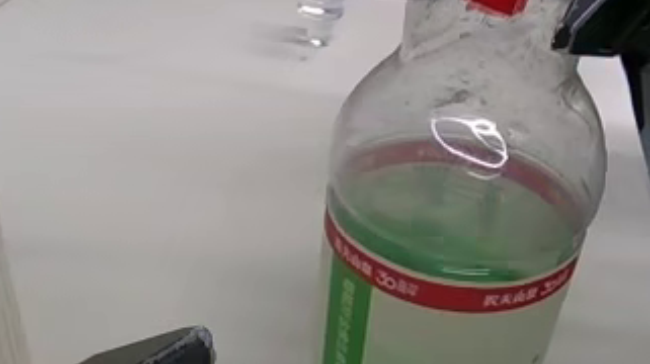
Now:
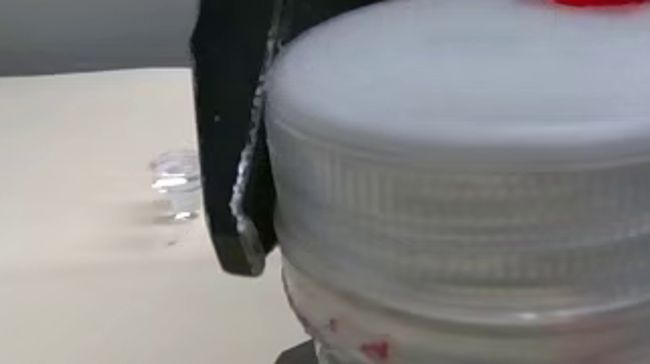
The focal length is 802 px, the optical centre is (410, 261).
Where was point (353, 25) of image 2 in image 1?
out of view
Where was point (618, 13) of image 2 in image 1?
out of view
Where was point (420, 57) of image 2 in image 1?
out of view
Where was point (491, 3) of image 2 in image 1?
out of view
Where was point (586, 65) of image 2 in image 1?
out of view
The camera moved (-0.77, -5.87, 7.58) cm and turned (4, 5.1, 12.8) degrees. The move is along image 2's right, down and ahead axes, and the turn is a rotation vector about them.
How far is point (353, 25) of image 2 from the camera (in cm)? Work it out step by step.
Same point in image 1: out of view, so can't triangulate
Depth by eye ≈ 6.7 cm
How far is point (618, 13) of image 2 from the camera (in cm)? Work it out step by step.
Same point in image 1: out of view, so can't triangulate
Depth by eye ≈ 6.5 cm
